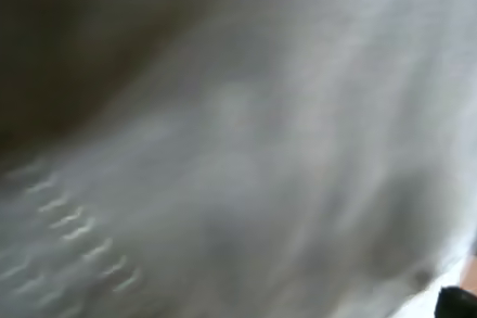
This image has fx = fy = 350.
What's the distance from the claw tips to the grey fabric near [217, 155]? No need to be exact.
4 cm
